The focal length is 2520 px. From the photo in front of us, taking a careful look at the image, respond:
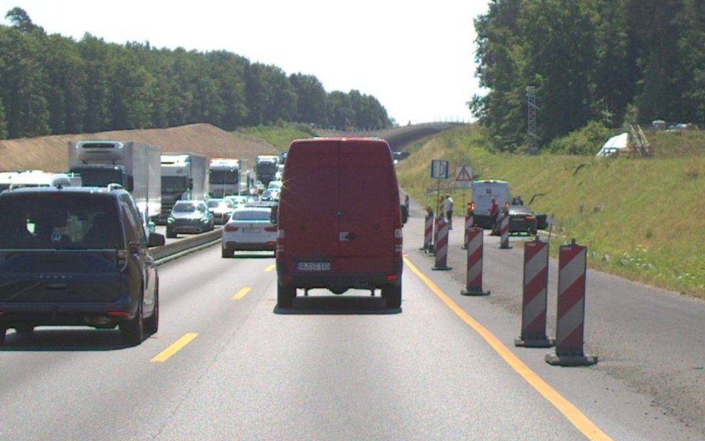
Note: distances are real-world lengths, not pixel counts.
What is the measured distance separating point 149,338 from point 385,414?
893cm

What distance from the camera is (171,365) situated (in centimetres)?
2513

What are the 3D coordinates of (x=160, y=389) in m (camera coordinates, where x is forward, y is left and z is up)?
(21.85, 1.66, -1.45)

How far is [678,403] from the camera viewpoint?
813 inches

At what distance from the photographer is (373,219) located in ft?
124

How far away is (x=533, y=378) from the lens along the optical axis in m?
23.4

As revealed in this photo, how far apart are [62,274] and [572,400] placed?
8550 mm

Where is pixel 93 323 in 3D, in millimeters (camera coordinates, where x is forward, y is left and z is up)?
(27713, 2841, -1128)

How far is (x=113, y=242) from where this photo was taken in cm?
2768

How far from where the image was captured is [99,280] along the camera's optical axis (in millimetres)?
27441

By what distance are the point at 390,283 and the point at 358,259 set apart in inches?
23.7

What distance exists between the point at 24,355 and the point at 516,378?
5819 mm

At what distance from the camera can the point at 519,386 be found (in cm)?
2237

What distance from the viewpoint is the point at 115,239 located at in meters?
27.8

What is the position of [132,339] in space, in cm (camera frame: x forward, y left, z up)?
(2971, 260, -138)

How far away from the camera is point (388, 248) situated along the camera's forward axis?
37.8 meters
